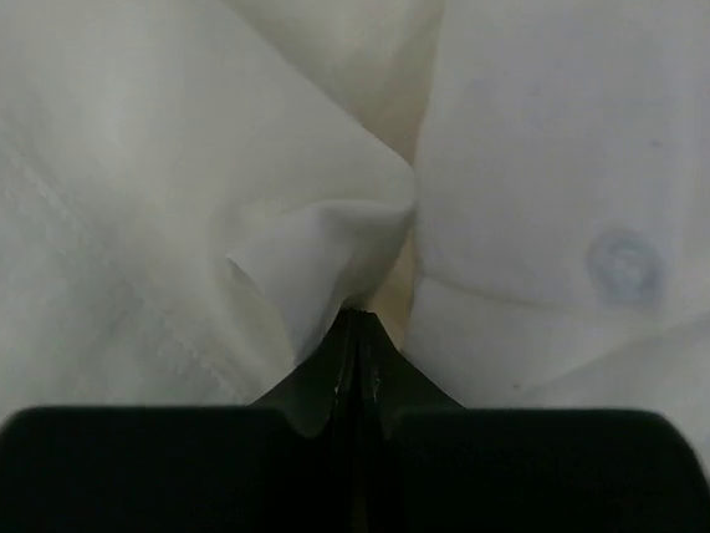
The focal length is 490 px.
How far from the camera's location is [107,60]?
0.159 m

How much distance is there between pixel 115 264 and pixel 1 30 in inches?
3.43

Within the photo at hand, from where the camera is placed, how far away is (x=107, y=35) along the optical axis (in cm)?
15.9

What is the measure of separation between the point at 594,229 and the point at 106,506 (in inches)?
6.00

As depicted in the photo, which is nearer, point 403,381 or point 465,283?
point 403,381

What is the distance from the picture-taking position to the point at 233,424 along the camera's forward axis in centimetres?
3.4

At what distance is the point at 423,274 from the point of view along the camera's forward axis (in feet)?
0.531

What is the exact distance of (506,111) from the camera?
0.157 m

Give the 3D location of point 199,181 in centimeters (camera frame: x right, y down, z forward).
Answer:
(-5.0, -2.7, 15.7)

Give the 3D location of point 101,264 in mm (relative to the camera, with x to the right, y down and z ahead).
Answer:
(-83, -1, 160)

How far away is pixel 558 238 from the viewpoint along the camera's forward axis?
151 mm

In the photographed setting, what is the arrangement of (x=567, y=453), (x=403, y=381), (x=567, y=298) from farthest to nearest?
(x=567, y=298) → (x=403, y=381) → (x=567, y=453)

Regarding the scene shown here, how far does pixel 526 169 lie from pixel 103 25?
0.480 feet

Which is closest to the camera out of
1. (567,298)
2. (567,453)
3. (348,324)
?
(567,453)

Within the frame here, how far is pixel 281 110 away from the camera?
15.9 cm

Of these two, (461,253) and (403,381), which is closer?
(403,381)

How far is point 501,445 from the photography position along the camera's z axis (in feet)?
0.106

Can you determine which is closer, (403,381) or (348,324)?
(403,381)

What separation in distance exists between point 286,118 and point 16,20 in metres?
0.096

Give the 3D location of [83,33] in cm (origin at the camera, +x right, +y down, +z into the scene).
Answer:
(-9.0, -7.7, 16.0)

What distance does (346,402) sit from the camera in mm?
80

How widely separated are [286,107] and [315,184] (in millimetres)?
28
